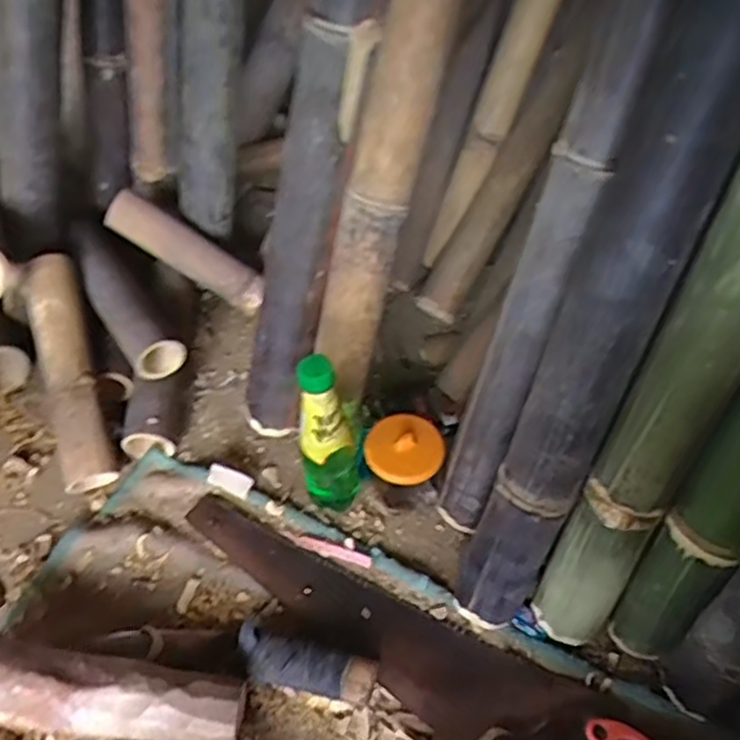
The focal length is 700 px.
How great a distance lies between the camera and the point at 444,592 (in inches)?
26.98

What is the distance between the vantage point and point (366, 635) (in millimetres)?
654

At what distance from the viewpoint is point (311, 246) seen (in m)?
0.67

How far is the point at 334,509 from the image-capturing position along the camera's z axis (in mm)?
743

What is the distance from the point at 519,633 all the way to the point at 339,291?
0.37m

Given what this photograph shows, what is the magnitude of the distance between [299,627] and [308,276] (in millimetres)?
337

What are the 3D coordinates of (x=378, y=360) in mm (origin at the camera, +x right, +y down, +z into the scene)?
(10, -11, 869)

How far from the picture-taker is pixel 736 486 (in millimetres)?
532

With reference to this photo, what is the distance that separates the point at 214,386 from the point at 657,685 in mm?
561

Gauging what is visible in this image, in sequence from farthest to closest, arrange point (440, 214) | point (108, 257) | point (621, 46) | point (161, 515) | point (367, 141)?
point (440, 214), point (108, 257), point (161, 515), point (367, 141), point (621, 46)

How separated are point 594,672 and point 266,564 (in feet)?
1.07

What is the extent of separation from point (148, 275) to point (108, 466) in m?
0.25

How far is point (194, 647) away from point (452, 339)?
1.510 ft

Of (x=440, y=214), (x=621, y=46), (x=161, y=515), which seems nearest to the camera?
(x=621, y=46)

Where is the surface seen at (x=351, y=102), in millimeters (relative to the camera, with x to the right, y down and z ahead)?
(-16, -231, 602)

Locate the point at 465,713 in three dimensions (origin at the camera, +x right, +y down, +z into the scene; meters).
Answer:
(0.084, 0.301, 0.612)

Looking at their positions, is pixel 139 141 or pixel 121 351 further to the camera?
pixel 139 141

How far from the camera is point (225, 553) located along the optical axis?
707mm

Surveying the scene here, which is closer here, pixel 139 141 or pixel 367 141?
pixel 367 141

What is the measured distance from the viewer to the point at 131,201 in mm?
843

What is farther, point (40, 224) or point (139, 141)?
point (139, 141)

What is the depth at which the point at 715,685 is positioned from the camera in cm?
58.4

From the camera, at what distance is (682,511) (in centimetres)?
56.0
